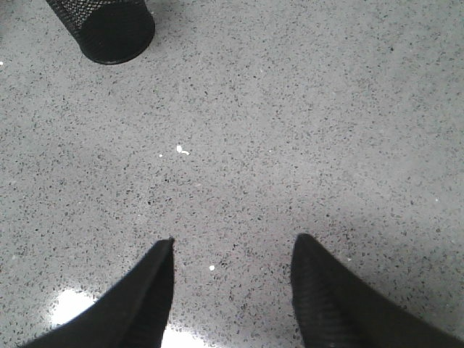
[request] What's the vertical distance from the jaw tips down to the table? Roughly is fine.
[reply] 172 millimeters
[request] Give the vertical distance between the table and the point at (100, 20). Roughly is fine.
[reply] 55 millimeters
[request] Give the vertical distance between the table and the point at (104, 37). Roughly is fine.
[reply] 35 millimeters
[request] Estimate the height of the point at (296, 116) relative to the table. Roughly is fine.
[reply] 0 millimeters
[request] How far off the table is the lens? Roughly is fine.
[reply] 292 millimeters
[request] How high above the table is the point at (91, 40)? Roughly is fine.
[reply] 33 millimeters
